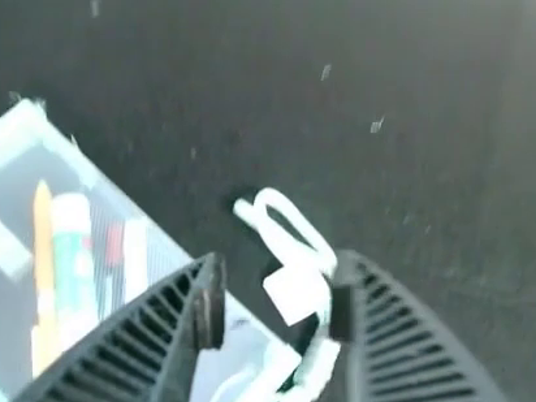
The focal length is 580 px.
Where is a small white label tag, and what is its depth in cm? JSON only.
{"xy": [295, 288], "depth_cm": 33.2}
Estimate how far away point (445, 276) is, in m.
0.35
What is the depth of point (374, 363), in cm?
9.6
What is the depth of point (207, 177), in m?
0.35
